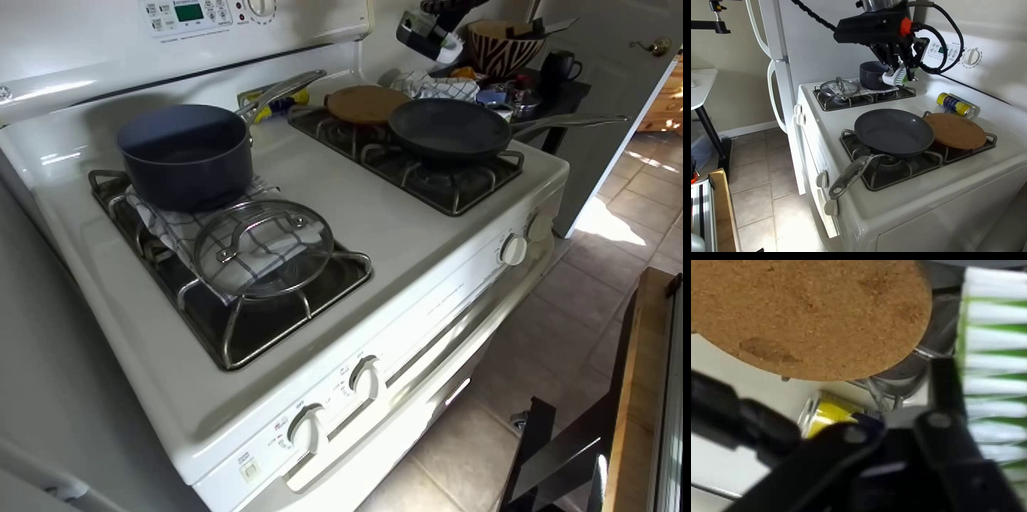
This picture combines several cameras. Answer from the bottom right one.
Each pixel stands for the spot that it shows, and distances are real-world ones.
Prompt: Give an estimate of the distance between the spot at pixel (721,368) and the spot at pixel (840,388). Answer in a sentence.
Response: The estimated distance from the spot at pixel (840,388) to the spot at pixel (721,368) is 109 millimetres.

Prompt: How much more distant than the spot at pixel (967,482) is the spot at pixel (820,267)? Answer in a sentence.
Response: In this image, the spot at pixel (820,267) is behind the spot at pixel (967,482) by roughly 246 millimetres.

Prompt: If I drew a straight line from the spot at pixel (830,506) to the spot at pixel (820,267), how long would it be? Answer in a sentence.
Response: As the crow flies, the spot at pixel (830,506) to the spot at pixel (820,267) is 256 millimetres.

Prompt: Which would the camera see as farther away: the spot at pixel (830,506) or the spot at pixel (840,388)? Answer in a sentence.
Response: Of the spot at pixel (830,506) and the spot at pixel (840,388), the more remote from the camera is the spot at pixel (840,388).

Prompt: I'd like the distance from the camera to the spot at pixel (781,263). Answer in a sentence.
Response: Looking through the camera, the spot at pixel (781,263) is about 348 millimetres away.

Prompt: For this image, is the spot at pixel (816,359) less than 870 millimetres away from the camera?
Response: yes

